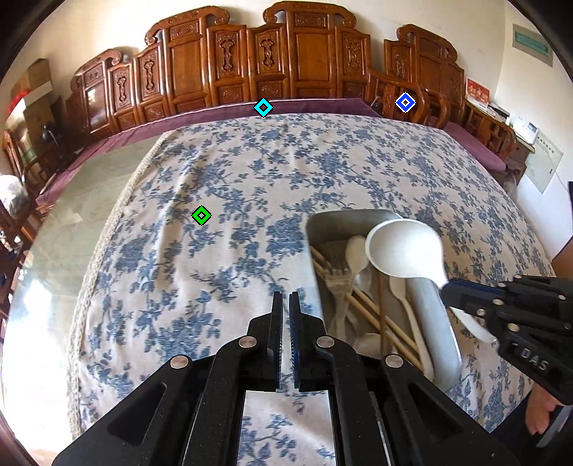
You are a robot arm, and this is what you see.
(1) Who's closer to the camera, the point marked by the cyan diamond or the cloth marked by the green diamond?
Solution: cloth marked by the green diamond
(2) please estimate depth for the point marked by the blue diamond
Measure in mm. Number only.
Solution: 711
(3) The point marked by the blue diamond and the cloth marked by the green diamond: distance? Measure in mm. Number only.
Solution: 952
